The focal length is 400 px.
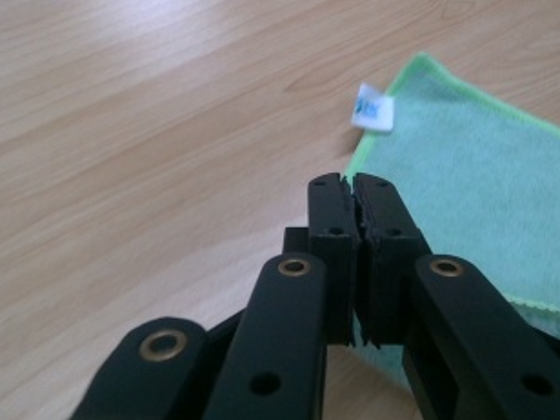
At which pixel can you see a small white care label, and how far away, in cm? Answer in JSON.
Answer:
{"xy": [375, 110], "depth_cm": 20.2}

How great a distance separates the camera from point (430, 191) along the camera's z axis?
0.20 m

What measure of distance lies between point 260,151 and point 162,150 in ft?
0.16

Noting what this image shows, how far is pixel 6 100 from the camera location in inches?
8.60

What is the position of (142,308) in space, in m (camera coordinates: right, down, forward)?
(-0.057, 0.041, 0.173)

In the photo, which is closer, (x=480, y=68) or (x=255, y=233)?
(x=255, y=233)

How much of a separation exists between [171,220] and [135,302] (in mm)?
39

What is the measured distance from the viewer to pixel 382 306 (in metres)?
0.08

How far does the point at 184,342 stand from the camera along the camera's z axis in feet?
0.21

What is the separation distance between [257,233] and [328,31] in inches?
5.55

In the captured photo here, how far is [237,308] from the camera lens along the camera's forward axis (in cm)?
17.2

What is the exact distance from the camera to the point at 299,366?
54 millimetres

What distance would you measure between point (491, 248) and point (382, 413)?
9.4cm

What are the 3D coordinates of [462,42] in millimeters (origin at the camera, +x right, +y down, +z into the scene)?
(118, -108, 243)

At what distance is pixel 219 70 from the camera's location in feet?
0.75

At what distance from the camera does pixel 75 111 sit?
8.50 inches

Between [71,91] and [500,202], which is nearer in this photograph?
[500,202]

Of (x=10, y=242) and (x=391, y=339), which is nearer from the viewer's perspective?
(x=391, y=339)
